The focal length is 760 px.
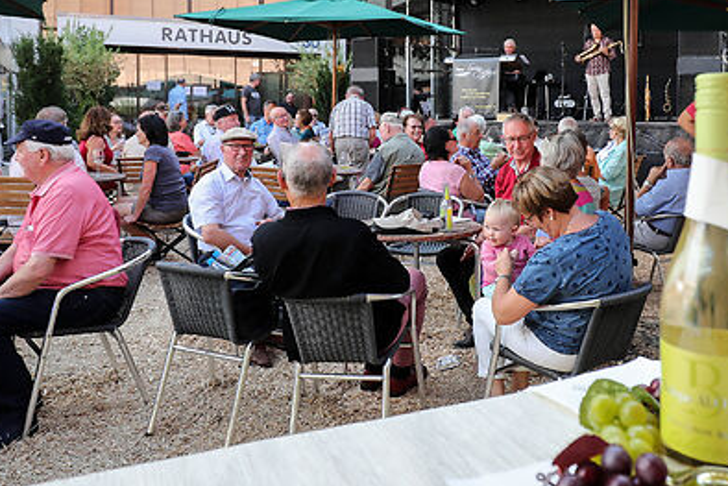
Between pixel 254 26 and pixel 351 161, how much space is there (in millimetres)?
2944

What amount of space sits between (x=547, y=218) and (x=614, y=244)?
30cm

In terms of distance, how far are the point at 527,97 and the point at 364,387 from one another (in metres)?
13.5

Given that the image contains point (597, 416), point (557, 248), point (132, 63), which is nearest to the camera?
point (597, 416)

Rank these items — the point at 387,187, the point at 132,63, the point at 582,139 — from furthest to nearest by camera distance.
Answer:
1. the point at 132,63
2. the point at 387,187
3. the point at 582,139

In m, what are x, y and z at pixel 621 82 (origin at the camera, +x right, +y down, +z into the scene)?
(5.72, -3.57, 16.19)

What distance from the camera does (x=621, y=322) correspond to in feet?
9.28

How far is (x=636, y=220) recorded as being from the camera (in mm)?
5520

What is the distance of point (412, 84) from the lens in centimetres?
1741

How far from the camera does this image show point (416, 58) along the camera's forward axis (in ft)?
56.8

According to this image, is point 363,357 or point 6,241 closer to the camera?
point 363,357

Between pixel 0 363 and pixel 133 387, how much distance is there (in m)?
0.84

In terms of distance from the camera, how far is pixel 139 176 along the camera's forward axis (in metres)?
8.77

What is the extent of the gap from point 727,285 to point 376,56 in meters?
18.2

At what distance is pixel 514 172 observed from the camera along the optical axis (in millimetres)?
4948

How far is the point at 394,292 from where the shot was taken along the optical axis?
10.9 ft

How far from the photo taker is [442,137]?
6004 millimetres

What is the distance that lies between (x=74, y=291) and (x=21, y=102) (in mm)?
12570

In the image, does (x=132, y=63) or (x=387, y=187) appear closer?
(x=387, y=187)

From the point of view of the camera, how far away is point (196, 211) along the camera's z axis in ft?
15.4

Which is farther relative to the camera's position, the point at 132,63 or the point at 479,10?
the point at 132,63

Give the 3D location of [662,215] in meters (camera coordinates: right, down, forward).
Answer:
(2.15, -0.20, 5.28)

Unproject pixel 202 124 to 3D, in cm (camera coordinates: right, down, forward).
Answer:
(-251, -186, 1205)
